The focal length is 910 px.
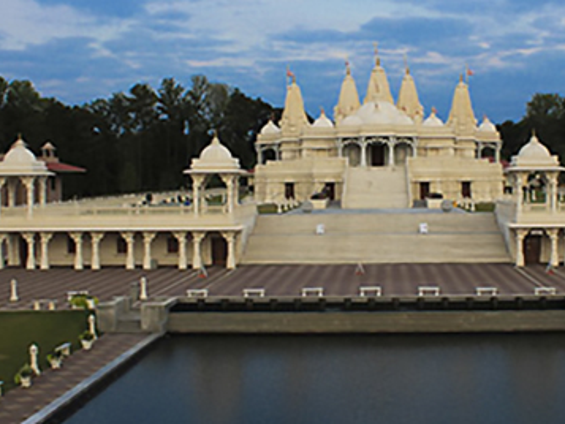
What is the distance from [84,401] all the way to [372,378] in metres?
7.45

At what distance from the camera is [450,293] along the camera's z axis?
112 feet

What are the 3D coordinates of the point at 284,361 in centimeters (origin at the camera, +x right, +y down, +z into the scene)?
(6, 441, 2684)

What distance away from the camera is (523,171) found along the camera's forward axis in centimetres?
4459

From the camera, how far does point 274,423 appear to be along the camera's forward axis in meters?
21.1

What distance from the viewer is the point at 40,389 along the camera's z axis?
22.9 metres

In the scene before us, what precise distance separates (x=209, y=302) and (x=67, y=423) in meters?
11.4

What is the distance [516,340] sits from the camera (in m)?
28.5

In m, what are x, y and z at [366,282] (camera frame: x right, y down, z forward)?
(3.50, 2.94, 37.71)

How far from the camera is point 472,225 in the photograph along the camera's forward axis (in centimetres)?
4838

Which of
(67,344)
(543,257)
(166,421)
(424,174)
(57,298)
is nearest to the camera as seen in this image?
(166,421)

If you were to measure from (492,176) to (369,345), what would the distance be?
1781 inches

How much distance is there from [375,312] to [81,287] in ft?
47.0

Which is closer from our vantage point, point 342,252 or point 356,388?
point 356,388

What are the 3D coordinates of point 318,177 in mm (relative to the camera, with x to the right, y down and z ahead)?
(2830, -2635, 70250)

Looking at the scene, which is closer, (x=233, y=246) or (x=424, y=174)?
(x=233, y=246)

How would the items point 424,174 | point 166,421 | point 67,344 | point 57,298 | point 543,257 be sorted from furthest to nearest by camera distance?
1. point 424,174
2. point 543,257
3. point 57,298
4. point 67,344
5. point 166,421

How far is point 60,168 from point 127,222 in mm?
27819

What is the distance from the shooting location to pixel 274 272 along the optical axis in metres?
42.1

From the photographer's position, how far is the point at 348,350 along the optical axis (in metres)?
27.9

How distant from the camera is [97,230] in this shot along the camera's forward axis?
45.2 meters

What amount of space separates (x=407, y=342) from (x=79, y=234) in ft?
72.3

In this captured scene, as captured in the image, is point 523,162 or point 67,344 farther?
point 523,162
